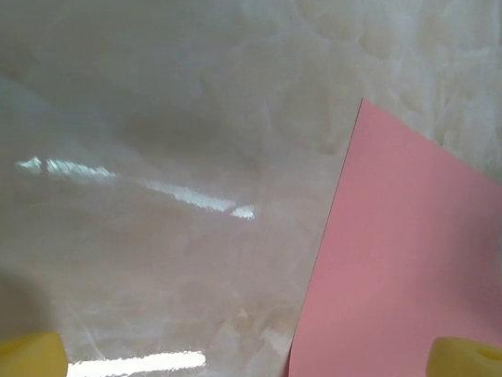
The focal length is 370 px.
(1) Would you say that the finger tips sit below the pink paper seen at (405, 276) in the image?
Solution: Yes.
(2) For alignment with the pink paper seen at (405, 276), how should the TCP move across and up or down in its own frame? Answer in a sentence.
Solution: The gripper should go 9.0 centimetres right and 4.8 centimetres down.
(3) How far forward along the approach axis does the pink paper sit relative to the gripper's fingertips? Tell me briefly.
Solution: 10.3 centimetres or so.
